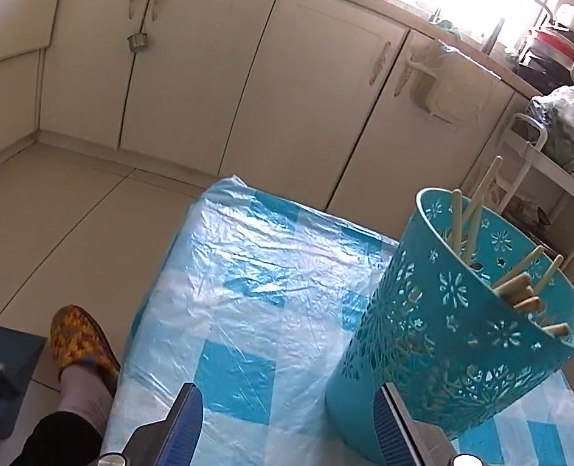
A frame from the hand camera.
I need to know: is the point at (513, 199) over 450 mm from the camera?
yes
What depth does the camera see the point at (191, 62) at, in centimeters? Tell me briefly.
From where the picture was taken, the point at (191, 62) is about 102.1 cm away.
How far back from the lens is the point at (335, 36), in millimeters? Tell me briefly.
The camera sees the point at (335, 36) at a depth of 948 mm.
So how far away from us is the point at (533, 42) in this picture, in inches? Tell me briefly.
The distance from the camera to the point at (533, 42) is 43.3 in.
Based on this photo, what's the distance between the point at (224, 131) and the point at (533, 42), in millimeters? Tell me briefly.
The estimated distance from the point at (533, 42) to the point at (224, 131) is 1244 mm.
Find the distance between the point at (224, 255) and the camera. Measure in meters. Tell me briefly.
The range from the camera to the point at (224, 255) is 0.340 m.
